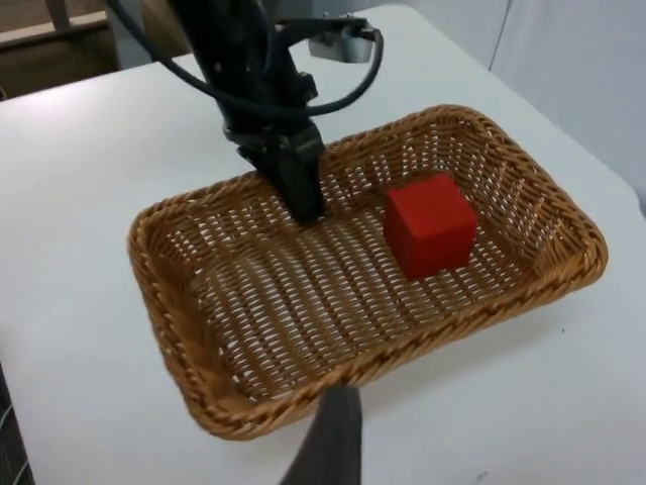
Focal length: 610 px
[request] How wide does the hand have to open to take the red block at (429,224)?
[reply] roughly 8.8 cm
